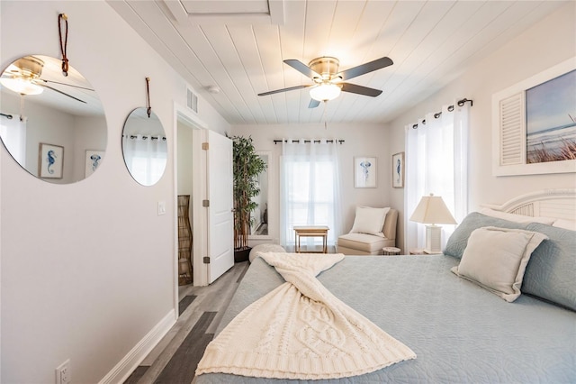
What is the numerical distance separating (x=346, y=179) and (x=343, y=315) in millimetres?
3778

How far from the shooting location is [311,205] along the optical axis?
4.60 meters

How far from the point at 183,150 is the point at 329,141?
2552mm

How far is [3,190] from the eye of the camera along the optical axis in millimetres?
1021

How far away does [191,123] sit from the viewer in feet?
9.75

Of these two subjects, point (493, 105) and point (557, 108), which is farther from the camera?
point (493, 105)

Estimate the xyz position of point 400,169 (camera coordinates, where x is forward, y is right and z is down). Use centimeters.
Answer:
(421, 190, -39)

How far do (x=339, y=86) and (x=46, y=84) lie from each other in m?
2.01

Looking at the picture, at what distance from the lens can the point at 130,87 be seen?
1.81 metres

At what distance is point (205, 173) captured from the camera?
337 centimetres

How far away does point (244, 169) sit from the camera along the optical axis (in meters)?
4.41

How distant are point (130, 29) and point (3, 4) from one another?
868 millimetres

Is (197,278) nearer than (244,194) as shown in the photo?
Yes

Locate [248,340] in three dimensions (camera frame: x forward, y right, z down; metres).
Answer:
(0.96, -0.15, 0.57)

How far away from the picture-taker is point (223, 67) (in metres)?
2.39

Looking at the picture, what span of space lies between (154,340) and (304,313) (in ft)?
5.35

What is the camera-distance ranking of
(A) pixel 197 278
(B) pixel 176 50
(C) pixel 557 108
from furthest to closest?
(A) pixel 197 278 → (B) pixel 176 50 → (C) pixel 557 108

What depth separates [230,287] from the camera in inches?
128

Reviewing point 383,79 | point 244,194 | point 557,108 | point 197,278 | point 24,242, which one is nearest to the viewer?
point 24,242

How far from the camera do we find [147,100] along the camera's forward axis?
2.01 m

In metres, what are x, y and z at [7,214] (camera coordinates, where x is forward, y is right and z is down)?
(1.04, -1.17, 0.10)

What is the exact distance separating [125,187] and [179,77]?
1.41 meters

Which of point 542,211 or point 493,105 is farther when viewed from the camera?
point 493,105
